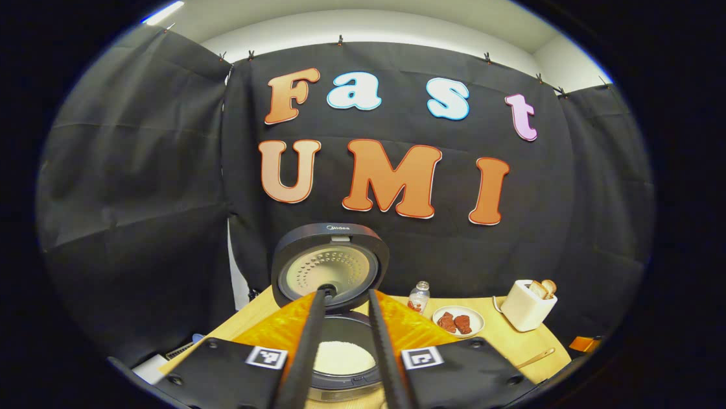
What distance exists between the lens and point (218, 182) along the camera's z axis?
837 millimetres

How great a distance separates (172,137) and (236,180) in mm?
415

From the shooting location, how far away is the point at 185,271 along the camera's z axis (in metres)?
0.602

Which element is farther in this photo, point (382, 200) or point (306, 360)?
point (382, 200)

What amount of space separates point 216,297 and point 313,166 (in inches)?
36.80

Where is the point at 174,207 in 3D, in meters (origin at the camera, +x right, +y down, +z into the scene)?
(-0.737, 0.008, 0.563)

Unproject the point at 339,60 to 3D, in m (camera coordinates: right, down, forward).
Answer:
(-0.089, -0.778, 0.759)

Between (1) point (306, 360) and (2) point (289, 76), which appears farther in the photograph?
(2) point (289, 76)

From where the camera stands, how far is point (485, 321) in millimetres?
556

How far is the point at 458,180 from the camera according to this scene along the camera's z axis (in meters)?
0.739

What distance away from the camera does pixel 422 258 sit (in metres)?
0.779

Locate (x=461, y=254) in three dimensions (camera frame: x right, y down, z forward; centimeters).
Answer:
(40.4, 22.3, 75.1)

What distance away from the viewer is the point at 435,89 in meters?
0.720

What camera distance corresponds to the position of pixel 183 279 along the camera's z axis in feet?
1.911

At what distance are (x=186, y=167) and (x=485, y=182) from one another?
48.68 inches

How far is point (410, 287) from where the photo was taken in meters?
0.793

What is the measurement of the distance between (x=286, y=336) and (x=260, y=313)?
639mm

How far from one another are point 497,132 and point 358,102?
1.970 feet

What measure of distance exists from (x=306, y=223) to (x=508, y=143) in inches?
37.20

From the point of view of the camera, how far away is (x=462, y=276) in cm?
75.1

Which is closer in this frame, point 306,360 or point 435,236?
point 306,360
